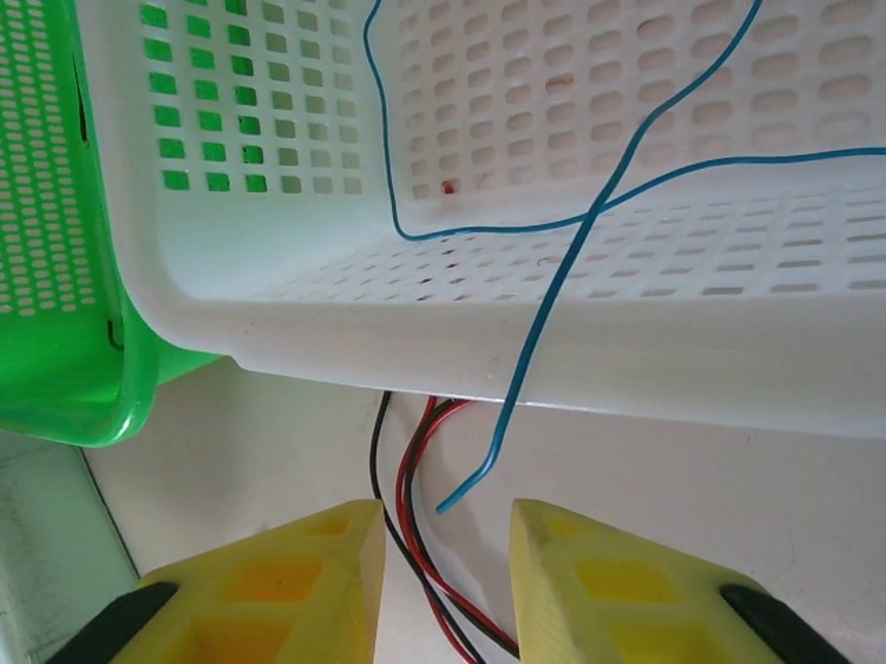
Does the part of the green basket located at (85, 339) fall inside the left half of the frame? yes
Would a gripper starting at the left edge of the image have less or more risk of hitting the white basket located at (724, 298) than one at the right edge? less
